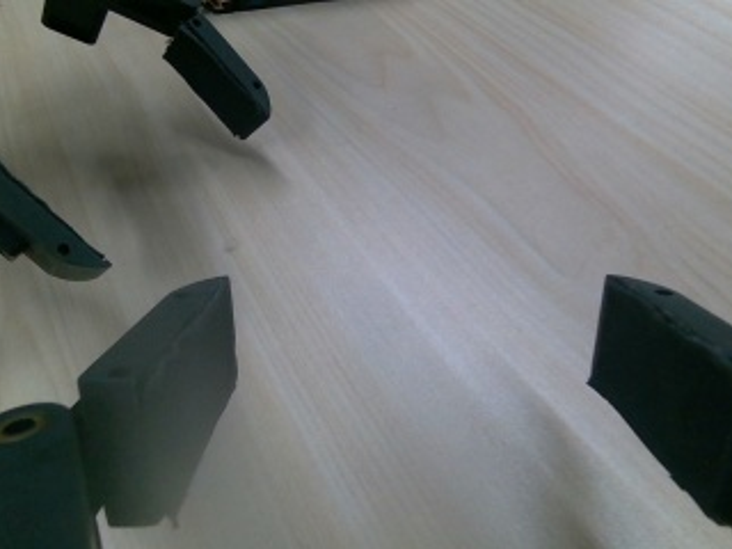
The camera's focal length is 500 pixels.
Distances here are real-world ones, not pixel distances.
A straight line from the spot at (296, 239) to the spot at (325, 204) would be 0.7 inches long.
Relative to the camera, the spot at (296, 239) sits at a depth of 6.8 inches.
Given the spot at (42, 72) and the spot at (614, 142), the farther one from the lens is the spot at (42, 72).
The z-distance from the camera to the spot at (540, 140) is 7.0 inches.
